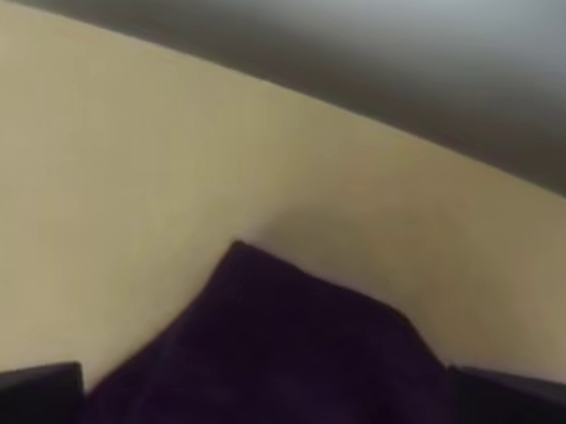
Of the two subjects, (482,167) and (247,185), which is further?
(482,167)

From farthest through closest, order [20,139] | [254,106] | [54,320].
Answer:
[254,106] > [20,139] > [54,320]

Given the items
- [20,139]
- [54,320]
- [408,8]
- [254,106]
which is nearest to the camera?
[54,320]

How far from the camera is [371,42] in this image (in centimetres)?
42.7

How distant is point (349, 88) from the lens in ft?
1.524

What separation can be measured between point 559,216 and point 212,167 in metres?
0.150

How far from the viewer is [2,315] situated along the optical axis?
15.7 cm

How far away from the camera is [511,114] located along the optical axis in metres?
0.453

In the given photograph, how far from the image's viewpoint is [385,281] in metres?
0.203

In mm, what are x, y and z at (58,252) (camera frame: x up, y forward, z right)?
(-12, 172, -65)

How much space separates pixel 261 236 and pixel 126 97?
68 mm

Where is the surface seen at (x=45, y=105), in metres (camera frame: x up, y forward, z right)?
(0.036, 0.196, -0.080)

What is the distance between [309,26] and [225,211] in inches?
10.49

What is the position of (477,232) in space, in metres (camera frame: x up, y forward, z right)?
(-0.008, 0.227, 0.074)

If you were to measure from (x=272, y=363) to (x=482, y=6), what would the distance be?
1.012 feet

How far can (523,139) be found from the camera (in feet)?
1.542

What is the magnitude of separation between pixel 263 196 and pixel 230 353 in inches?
2.23

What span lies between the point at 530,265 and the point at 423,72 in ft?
0.804

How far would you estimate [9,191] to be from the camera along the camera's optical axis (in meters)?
0.177

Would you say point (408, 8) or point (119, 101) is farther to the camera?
point (408, 8)

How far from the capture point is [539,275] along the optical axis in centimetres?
22.7

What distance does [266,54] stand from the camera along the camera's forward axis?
0.453 m

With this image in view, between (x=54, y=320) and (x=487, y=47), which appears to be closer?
(x=54, y=320)
